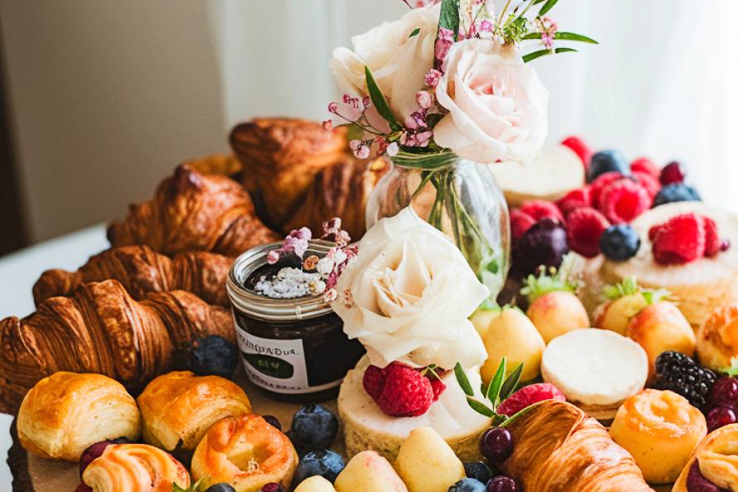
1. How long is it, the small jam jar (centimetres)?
6.7 cm
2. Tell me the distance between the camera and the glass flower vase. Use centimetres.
71.4 cm
